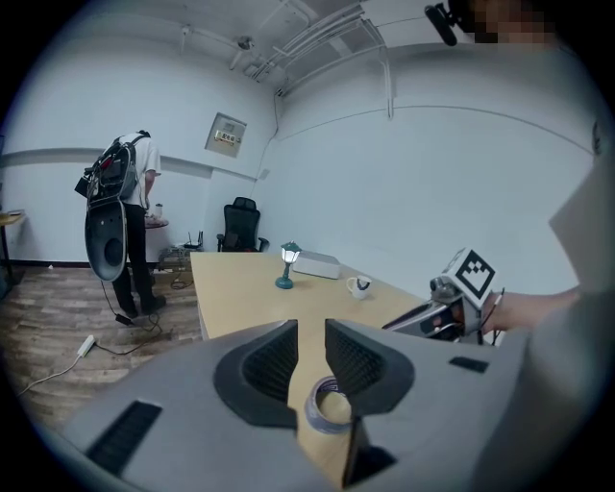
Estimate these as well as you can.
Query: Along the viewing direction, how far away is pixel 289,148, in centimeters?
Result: It's roughly 168.4 centimeters from the lens.
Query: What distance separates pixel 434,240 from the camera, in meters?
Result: Approximately 0.729 meters.
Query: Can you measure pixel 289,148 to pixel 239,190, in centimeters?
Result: Best guess: 92.0 centimeters.
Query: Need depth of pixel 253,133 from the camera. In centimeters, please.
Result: About 174.3 centimeters.
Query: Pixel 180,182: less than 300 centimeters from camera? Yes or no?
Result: Yes.
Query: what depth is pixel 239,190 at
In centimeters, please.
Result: It's about 191.7 centimeters away.
